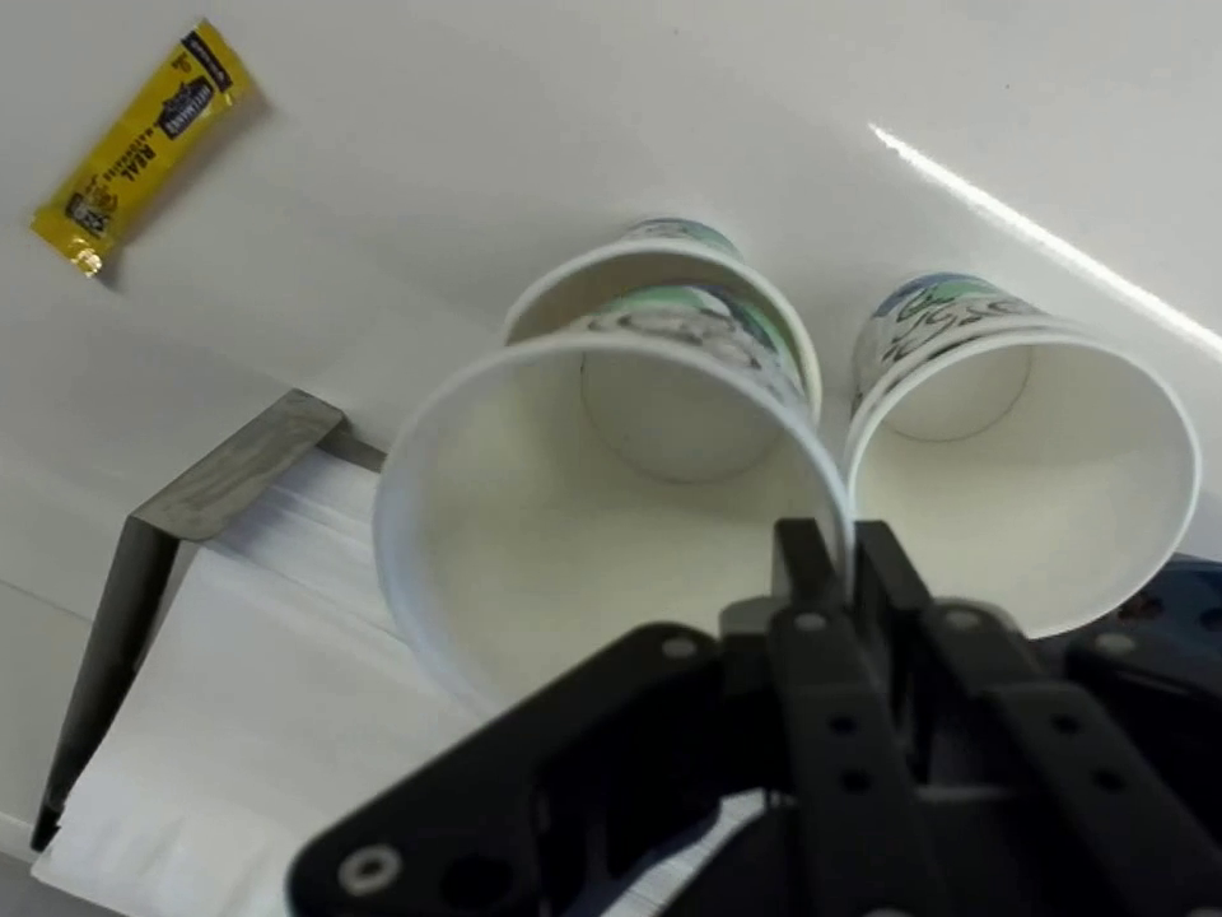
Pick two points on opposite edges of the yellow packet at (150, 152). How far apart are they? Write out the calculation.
True span: about 2.4 cm
Opposite edges: (116, 123), (171, 169)
Span in the image = sqrt((171 - 116)^2 + (169 - 123)^2) = 72 px
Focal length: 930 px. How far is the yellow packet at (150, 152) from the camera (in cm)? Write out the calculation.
Distance from the camera = focal length * true span / span in the image = 930 * 2.4 / 72 = 31.0 cm
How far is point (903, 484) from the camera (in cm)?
33.1
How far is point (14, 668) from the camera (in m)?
0.404
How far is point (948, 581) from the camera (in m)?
0.282
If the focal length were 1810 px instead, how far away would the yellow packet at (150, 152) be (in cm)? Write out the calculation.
Distance from the camera = focal length * true span / span in the image = 1810 * 2.4 / 72 = 60.3 cm
